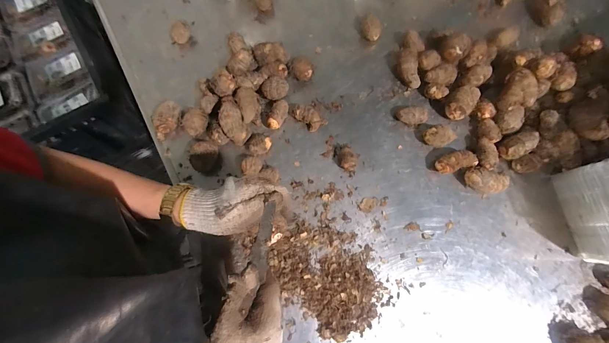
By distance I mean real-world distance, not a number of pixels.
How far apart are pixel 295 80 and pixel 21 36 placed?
0.758 metres

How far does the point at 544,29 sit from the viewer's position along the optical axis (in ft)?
2.175

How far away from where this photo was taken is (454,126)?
0.596m

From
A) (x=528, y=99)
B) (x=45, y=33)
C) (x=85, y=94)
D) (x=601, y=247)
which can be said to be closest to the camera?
(x=601, y=247)

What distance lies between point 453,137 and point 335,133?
0.787ft

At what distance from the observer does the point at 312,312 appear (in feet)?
1.611

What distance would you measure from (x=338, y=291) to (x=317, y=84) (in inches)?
17.39

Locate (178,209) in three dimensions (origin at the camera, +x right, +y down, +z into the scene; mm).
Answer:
(-157, 48, 336)

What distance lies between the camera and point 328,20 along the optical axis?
69.2 centimetres

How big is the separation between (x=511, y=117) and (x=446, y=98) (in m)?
0.131

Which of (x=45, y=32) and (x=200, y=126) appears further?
(x=45, y=32)

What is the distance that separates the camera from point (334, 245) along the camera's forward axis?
0.525m

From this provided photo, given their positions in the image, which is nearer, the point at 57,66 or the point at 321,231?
the point at 321,231

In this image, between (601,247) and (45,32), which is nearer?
(601,247)

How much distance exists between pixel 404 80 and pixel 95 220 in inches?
24.20

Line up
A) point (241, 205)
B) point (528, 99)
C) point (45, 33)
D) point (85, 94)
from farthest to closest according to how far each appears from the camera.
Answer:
point (45, 33) → point (85, 94) → point (528, 99) → point (241, 205)

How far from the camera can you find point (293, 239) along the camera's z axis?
0.521 meters

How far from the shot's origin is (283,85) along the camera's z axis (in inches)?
22.86

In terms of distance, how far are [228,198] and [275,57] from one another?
38.5 centimetres

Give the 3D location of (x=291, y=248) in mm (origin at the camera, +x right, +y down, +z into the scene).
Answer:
(-25, 148, 520)

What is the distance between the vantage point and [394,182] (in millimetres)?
556

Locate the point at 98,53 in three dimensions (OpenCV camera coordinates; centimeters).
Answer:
(-58.8, -33.6, 76.8)

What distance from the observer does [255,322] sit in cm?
30.5
